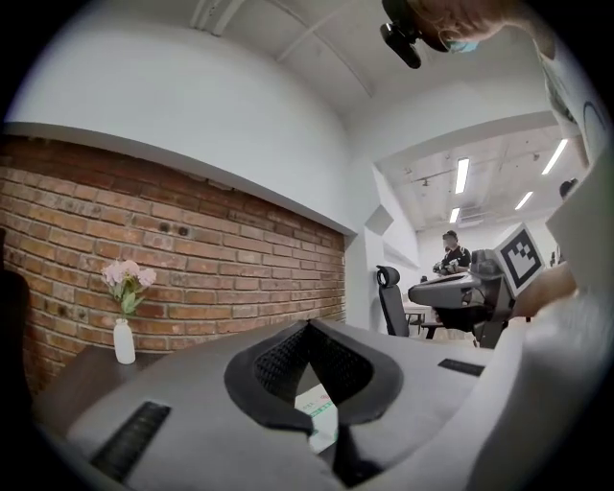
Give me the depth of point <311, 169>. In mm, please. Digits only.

855

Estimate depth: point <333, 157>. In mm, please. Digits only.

1120

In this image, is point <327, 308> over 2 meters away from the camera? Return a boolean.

False

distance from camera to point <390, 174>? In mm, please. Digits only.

2568

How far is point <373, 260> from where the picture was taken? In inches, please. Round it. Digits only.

45

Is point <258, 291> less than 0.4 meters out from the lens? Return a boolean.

False

